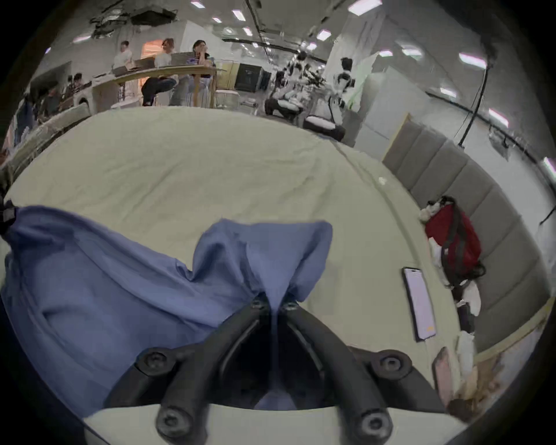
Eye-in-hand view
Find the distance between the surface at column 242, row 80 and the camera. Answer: 208.5 inches
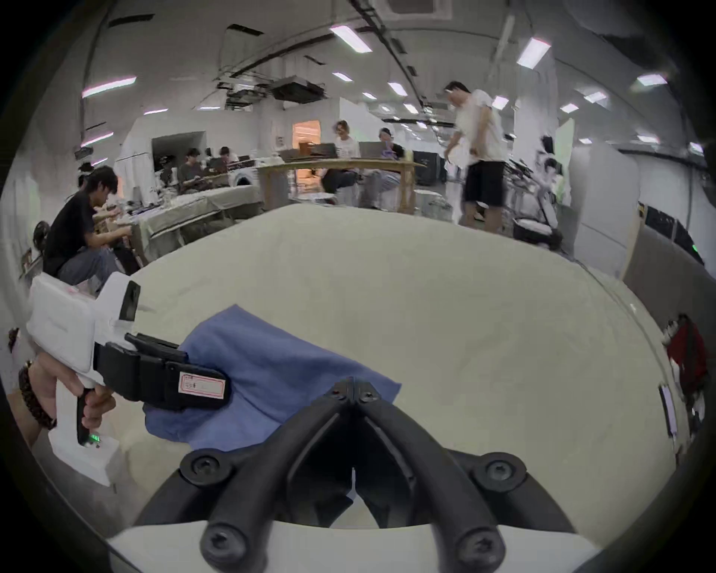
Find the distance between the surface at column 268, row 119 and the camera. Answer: 206.1 inches
